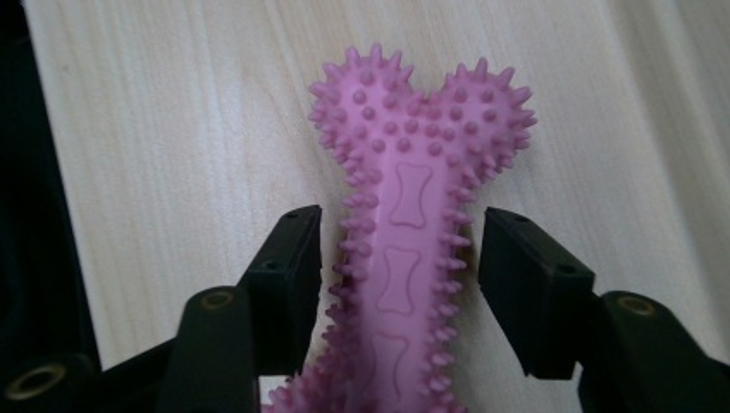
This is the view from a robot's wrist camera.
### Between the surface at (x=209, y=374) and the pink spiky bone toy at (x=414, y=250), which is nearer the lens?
The surface at (x=209, y=374) is nearer the lens.

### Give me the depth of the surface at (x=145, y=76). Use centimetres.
Somewhere near 12.7 cm.

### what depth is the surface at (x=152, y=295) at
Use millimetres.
Depth: 121 mm.

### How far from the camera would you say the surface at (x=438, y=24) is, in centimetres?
About 12.3 cm.

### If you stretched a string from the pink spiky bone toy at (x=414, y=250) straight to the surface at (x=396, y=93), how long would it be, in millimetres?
Looks like 39 mm.

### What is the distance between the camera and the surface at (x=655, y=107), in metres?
It's 0.117 m away.

